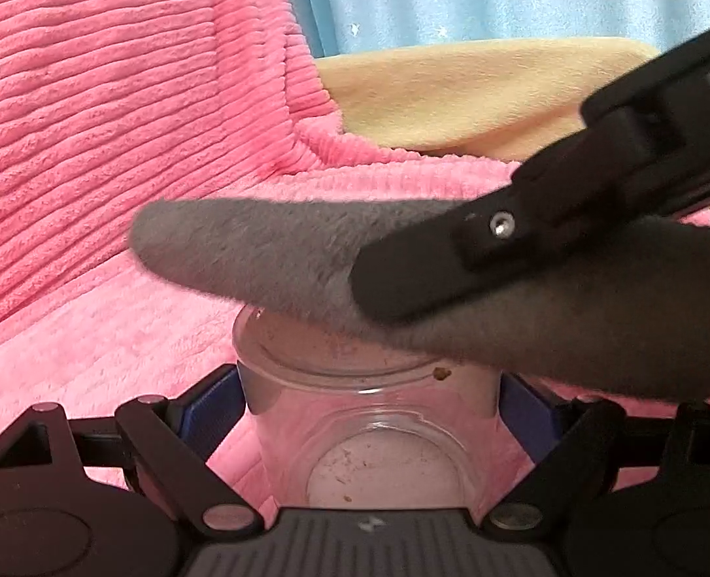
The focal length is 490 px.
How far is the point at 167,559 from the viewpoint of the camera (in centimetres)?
5.4

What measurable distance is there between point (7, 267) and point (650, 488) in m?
0.452

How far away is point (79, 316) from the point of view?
1.203 feet

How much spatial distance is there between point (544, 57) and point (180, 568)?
59.6 centimetres

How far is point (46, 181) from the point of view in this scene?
36.9 cm

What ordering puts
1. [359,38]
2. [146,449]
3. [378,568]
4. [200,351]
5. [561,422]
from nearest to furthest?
[378,568], [146,449], [561,422], [200,351], [359,38]

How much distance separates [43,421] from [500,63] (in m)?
0.588

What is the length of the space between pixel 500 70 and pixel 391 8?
207 millimetres

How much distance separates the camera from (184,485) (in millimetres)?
71

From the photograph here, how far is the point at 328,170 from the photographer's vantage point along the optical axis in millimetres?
607

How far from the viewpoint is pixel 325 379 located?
0.378 ft

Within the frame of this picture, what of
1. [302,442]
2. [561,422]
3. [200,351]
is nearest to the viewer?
[561,422]

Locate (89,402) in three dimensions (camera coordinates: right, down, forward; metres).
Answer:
(-0.165, 0.071, 0.269)

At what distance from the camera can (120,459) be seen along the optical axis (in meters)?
0.092

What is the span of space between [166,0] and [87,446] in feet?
1.768

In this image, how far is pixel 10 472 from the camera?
0.214 feet

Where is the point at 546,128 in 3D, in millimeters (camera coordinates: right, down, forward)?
(230, -194, 541)

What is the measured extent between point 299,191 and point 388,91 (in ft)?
0.590

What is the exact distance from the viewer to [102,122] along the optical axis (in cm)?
41.5

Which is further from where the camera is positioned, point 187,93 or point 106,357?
point 187,93

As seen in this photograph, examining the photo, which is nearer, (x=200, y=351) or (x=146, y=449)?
(x=146, y=449)

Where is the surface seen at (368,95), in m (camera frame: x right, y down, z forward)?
(0.016, -0.253, 0.612)

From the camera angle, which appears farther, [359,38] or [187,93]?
[359,38]
